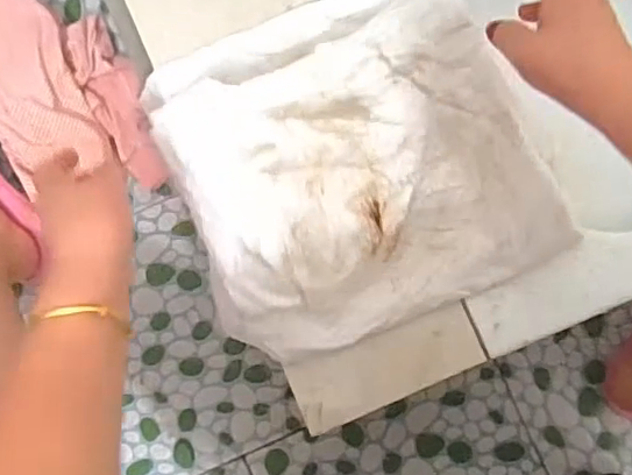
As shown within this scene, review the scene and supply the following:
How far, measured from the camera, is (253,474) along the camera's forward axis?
747 millimetres

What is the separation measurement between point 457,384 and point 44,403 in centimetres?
49.7

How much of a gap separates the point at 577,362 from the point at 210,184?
464mm

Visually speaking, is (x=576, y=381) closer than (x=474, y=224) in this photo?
No

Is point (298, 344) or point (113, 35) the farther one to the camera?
point (113, 35)

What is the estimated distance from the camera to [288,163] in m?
0.56

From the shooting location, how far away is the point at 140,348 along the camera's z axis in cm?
76.2

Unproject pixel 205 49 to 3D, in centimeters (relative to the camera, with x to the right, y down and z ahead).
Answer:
(-11.0, -18.8, 67.3)

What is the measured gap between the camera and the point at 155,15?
2.241 feet

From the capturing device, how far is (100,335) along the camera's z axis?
0.39 metres

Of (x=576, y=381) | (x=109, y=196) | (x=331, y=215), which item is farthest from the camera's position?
(x=576, y=381)

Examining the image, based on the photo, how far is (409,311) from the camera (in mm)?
625

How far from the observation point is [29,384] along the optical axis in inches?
13.78

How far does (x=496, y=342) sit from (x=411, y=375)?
87 millimetres

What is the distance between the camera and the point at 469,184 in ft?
1.96

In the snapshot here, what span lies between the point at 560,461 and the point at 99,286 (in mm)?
556

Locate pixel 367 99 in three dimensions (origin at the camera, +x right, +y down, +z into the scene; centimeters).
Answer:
(4.3, -11.3, 54.5)

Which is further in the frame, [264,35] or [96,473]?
[264,35]

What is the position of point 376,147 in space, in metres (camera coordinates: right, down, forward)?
(0.052, -0.076, 0.560)

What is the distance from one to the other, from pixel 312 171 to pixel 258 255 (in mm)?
84

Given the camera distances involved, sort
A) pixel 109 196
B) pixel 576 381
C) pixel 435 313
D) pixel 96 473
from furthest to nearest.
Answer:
pixel 576 381 → pixel 435 313 → pixel 109 196 → pixel 96 473

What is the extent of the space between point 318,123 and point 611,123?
0.808 ft

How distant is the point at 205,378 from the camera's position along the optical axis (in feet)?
2.50
